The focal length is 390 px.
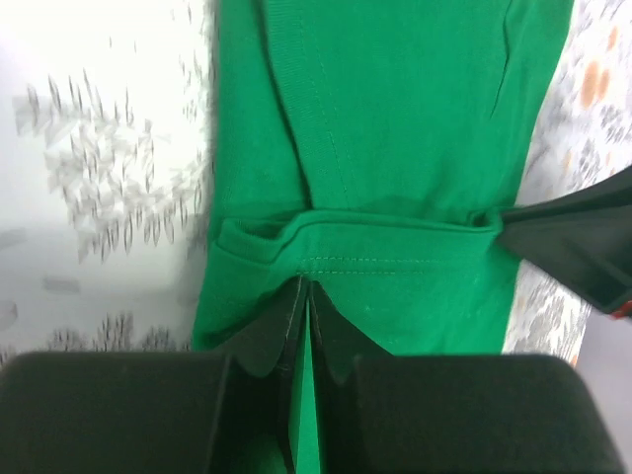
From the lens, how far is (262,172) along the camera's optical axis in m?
0.131

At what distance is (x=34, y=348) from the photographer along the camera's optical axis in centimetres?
10.0

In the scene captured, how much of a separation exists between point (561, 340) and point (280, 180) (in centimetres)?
47.8

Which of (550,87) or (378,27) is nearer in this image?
(378,27)

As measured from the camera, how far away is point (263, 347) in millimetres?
81

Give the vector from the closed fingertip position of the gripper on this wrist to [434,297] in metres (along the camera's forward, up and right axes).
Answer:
(0.059, -0.013, 0.070)

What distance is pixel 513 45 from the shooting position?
0.214 meters

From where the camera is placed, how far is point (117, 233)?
0.350 feet

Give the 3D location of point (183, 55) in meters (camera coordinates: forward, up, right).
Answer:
(0.107, 0.052, -0.035)

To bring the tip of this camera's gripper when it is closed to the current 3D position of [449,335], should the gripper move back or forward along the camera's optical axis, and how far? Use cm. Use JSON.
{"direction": "forward", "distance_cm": 9.1}

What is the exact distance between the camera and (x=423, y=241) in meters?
0.184

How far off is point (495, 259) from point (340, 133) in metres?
0.160

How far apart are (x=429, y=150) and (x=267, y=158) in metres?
0.092

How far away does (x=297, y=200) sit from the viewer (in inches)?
5.65

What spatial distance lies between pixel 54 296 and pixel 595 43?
1.341 feet

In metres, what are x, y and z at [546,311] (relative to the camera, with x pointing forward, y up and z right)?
(0.396, -0.073, 0.246)

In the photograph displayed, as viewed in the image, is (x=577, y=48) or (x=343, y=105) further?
(x=577, y=48)

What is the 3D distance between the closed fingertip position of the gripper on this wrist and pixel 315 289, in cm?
1.9

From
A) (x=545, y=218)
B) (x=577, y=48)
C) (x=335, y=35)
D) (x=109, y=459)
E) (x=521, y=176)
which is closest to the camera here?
(x=109, y=459)

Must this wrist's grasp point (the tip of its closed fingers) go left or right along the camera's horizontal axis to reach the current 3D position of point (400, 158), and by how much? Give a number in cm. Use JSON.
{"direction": "right", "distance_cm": 4.3}

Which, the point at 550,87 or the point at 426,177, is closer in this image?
the point at 426,177

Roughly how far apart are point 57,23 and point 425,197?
0.517 feet

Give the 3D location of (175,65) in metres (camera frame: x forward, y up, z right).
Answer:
(0.106, 0.048, -0.037)

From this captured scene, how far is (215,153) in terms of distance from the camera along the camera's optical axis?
12.0 centimetres

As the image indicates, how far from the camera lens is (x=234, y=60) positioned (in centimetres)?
11.5

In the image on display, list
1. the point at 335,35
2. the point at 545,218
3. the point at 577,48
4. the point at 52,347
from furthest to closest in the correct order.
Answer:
the point at 577,48 > the point at 545,218 > the point at 335,35 > the point at 52,347

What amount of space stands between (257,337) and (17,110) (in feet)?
0.245
